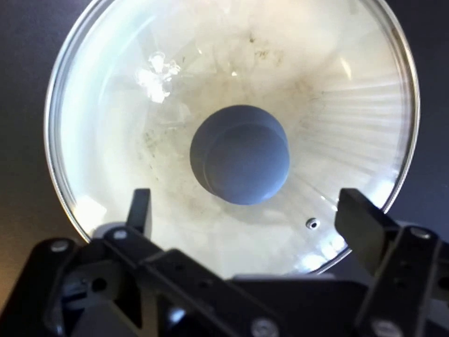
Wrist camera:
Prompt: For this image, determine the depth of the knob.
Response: 20.2 cm

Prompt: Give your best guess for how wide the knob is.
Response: 6.1 cm

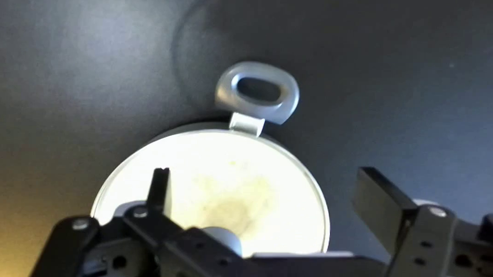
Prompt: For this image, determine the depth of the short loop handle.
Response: 33.6 cm

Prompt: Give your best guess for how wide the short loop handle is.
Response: 5.3 cm

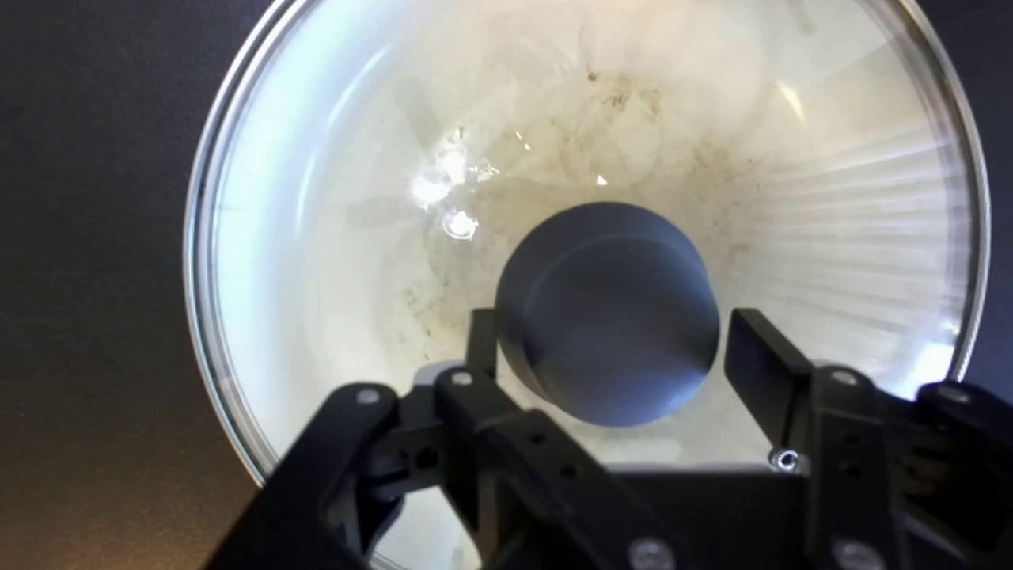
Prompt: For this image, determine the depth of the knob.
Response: 16.0 cm

